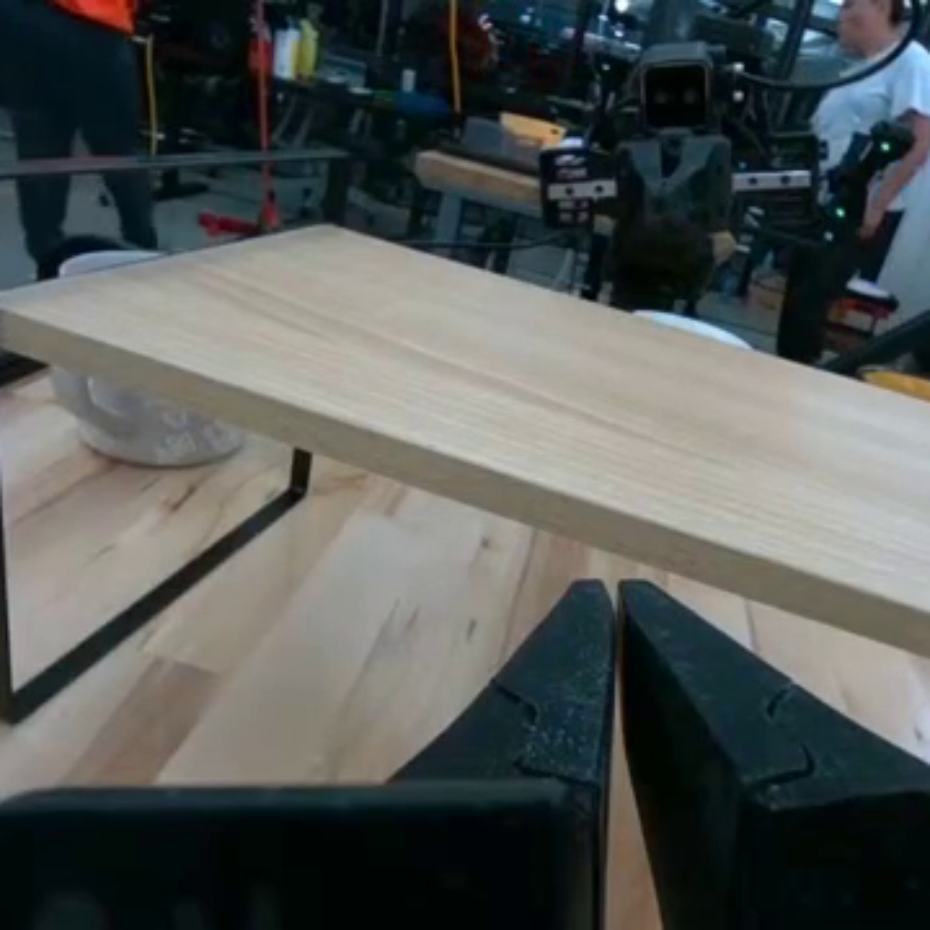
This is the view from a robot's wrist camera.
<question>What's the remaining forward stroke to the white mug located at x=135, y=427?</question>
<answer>13.6 in from the fingertips.</answer>
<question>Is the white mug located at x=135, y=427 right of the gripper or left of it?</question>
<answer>My answer: left.</answer>
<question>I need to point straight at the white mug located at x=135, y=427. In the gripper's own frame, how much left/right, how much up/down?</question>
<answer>It's 9.2 in to the left and 3.1 in down.</answer>
